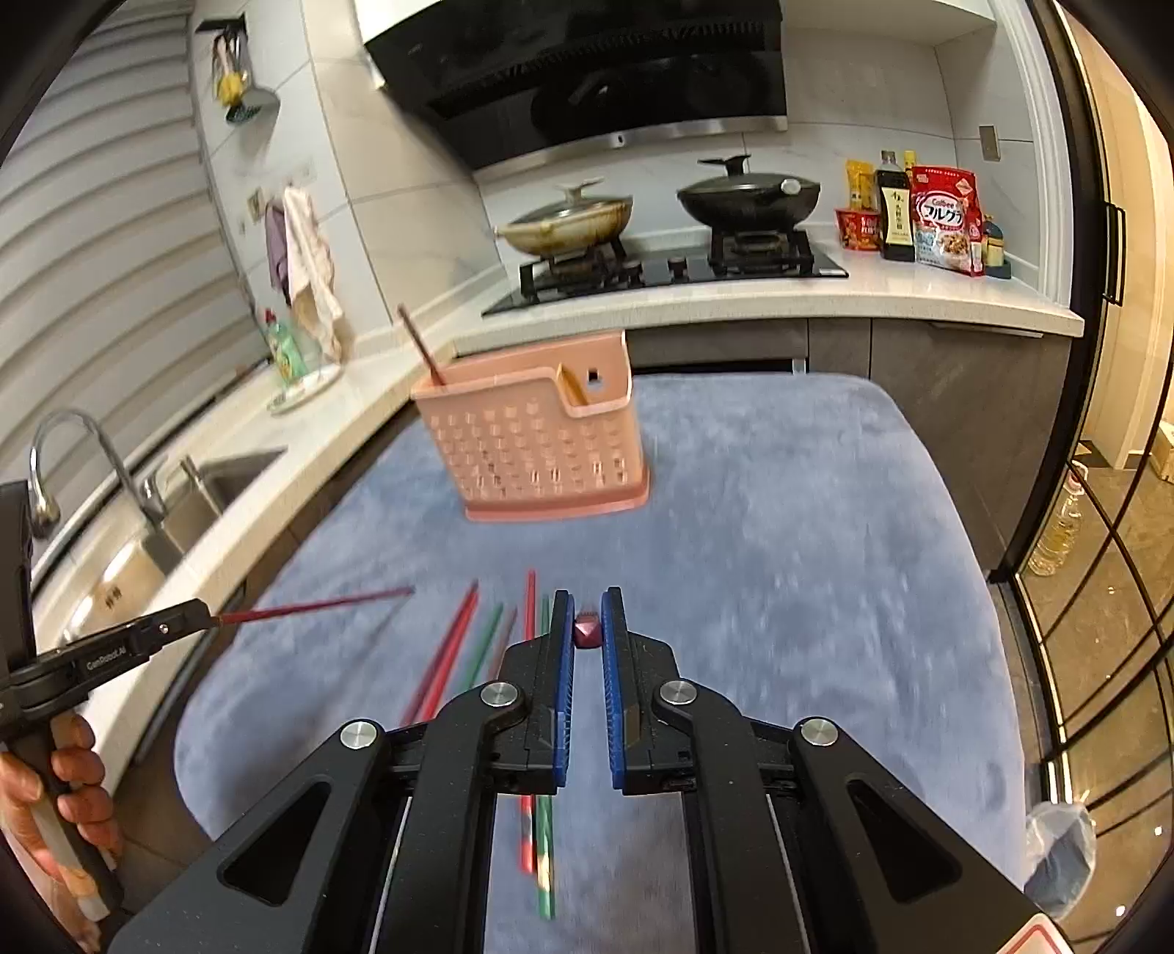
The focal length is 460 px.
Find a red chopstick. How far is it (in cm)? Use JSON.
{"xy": [462, 617], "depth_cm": 34.7}
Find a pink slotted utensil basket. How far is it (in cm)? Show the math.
Pixel: (523, 452)
Edges: (515, 349), (545, 519)
Size in the image = √((545 − 515)² + (519 − 349)²) = 173 px
True size ≈ 15.8 cm
Distance from the camera = focal length × true size ÷ size in the image = 460 × 15.8 ÷ 173 = 42.0 cm
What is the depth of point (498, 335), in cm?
81.5
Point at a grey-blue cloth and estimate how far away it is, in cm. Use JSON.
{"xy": [797, 555], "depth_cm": 32.2}
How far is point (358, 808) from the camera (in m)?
0.046
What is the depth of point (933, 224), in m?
0.649
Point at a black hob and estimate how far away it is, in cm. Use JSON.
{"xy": [601, 269], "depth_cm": 95.8}
